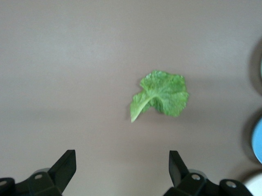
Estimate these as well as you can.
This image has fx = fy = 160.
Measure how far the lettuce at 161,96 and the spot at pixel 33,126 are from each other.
14.6 inches
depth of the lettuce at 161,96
15.9 inches
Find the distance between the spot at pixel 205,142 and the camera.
17.8 inches
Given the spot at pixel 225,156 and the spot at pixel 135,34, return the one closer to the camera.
the spot at pixel 135,34
